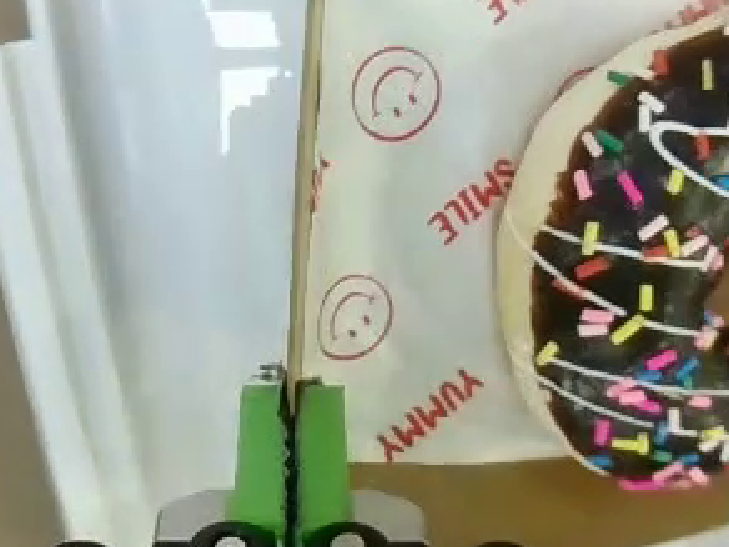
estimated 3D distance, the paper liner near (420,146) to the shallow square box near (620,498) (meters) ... 0.092
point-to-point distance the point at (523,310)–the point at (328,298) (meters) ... 0.040
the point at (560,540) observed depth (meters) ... 0.185
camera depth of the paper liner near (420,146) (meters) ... 0.168
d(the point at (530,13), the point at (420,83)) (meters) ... 0.025
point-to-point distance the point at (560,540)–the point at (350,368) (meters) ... 0.060
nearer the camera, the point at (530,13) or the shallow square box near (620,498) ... point at (530,13)
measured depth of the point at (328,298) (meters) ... 0.173
